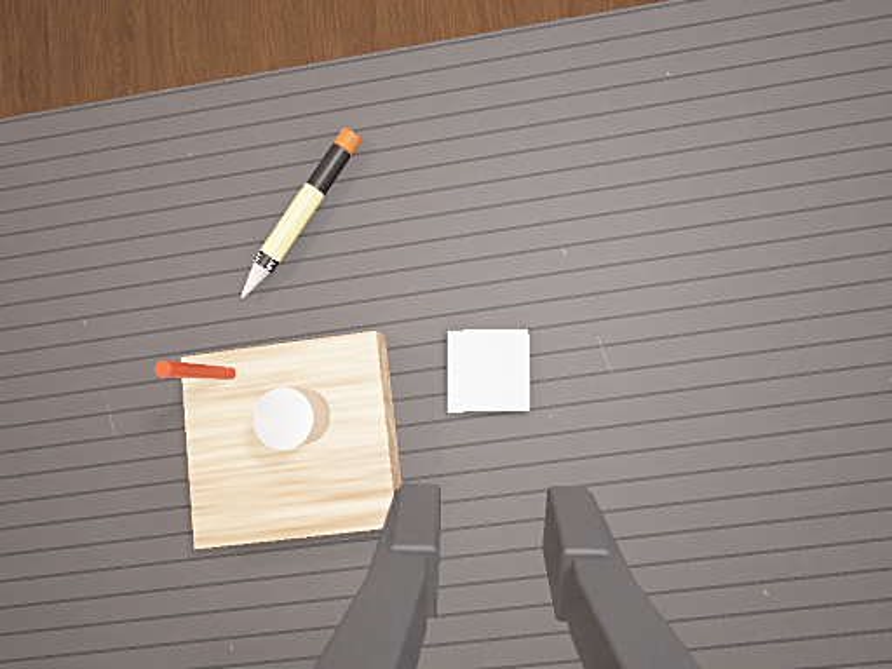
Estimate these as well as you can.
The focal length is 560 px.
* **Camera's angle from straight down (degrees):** 8°
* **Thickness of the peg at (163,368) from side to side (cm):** 0.7 cm
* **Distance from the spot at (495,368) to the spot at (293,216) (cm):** 15.0 cm
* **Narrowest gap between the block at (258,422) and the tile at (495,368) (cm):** 3.2 cm
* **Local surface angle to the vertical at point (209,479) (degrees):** 90°
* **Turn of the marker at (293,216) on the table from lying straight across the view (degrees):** 56°
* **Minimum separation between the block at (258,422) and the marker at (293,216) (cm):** 3.3 cm
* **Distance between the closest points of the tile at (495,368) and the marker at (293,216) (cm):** 10.9 cm
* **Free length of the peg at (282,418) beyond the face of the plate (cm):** 3.0 cm
